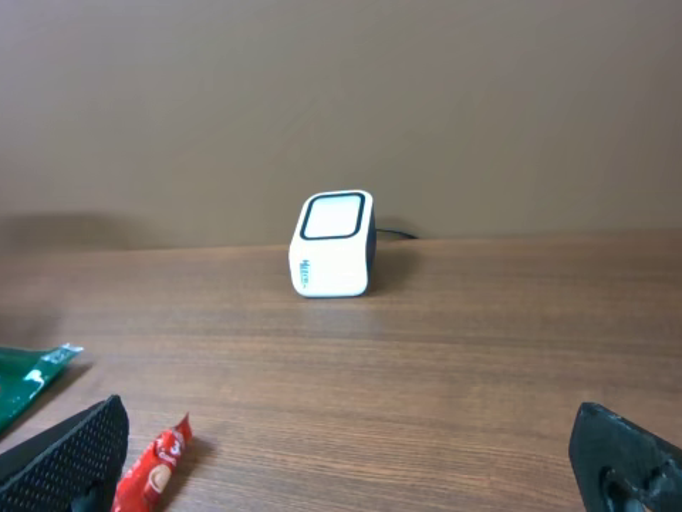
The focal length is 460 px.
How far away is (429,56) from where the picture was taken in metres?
0.538

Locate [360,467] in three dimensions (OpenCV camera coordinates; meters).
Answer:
(0.013, 0.144, 0.314)

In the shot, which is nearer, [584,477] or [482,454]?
[584,477]

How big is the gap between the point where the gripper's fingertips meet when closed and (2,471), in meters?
0.058

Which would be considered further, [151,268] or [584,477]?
[151,268]

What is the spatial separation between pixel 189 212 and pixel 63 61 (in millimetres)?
276

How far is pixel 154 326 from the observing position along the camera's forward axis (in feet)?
1.771

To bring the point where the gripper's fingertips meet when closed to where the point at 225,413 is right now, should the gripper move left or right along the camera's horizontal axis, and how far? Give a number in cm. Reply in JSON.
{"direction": "left", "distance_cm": 9.8}

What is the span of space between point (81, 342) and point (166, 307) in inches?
3.90

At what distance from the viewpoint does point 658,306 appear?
420 millimetres

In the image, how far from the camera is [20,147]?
2.485ft

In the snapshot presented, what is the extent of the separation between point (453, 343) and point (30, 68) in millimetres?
720

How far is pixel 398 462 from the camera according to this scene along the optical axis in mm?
312

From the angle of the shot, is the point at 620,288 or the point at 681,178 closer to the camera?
the point at 620,288

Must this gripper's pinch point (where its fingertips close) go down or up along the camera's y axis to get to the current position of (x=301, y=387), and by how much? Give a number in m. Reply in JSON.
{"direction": "down", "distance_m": 0.079}

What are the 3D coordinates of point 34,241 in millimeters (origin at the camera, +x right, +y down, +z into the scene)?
(-557, -27, 844)

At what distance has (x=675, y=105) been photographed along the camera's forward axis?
19.48 inches

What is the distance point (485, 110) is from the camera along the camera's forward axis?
1.800ft

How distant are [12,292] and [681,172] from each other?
0.927 metres

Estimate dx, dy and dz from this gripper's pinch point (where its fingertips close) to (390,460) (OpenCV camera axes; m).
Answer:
(0.032, 0.106, 0.221)

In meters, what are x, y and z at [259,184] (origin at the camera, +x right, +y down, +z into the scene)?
(-0.118, -0.104, 0.674)

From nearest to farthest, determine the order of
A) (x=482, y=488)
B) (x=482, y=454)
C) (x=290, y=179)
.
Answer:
(x=482, y=488)
(x=482, y=454)
(x=290, y=179)

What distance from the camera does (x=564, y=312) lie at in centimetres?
43.4

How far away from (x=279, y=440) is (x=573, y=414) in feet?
0.706

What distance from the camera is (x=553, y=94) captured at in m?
0.521

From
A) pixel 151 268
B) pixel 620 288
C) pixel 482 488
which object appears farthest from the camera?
pixel 151 268

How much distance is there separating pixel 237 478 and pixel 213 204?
46.9 centimetres
